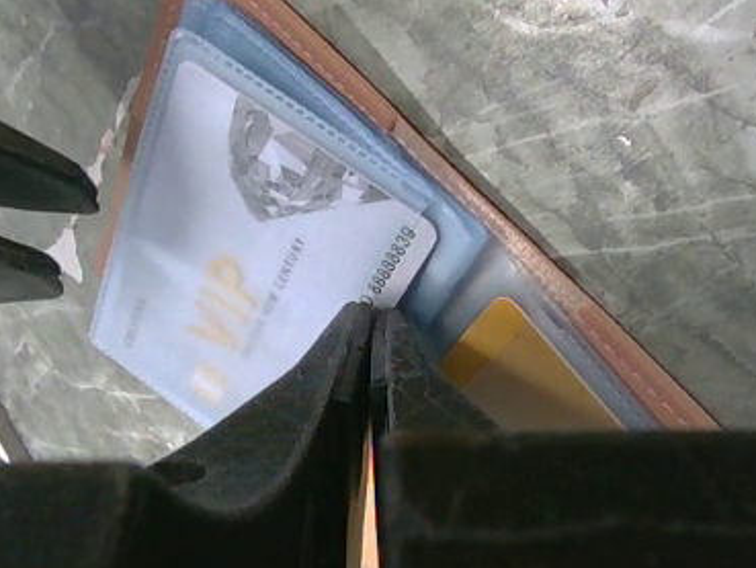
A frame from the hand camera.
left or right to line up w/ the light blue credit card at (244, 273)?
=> left
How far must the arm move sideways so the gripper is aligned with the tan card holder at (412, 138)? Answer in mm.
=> 4 to the right
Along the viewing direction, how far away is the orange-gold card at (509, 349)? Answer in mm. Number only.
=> 133
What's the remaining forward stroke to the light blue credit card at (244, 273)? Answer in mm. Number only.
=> 12
